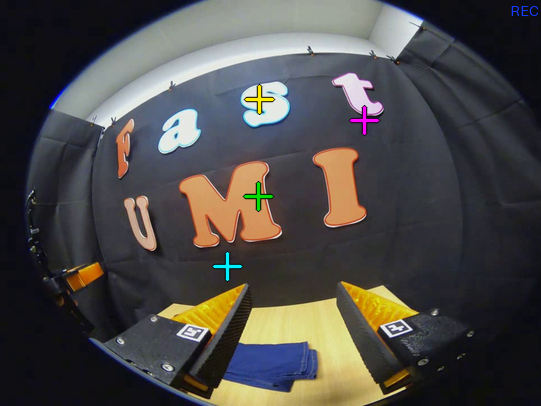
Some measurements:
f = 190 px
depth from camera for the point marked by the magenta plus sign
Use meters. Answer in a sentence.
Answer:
I'd estimate 0.412 meters.
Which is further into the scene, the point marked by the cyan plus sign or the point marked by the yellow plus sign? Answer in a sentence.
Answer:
The more distant is the point marked by the cyan plus sign.
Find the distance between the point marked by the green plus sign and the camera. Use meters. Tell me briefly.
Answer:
About 0.473 meters.
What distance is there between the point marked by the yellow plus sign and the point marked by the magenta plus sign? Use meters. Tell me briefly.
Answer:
approx 0.303 meters
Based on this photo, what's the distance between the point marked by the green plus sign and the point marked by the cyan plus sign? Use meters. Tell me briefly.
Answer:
Just about 0.262 meters.
